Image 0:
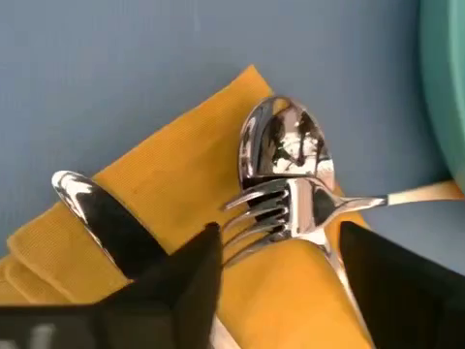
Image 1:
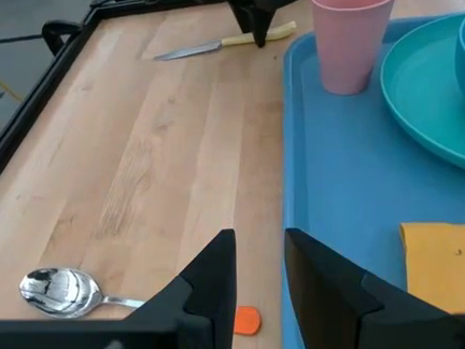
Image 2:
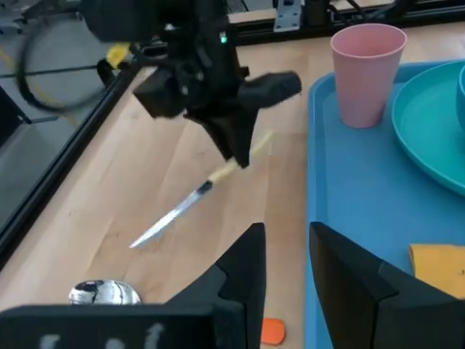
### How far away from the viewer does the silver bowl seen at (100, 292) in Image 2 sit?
Maybe 313 mm.

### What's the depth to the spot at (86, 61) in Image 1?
Roughly 607 mm from the viewpoint.

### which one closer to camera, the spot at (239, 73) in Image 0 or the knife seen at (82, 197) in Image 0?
I'd say the knife seen at (82, 197) in Image 0.

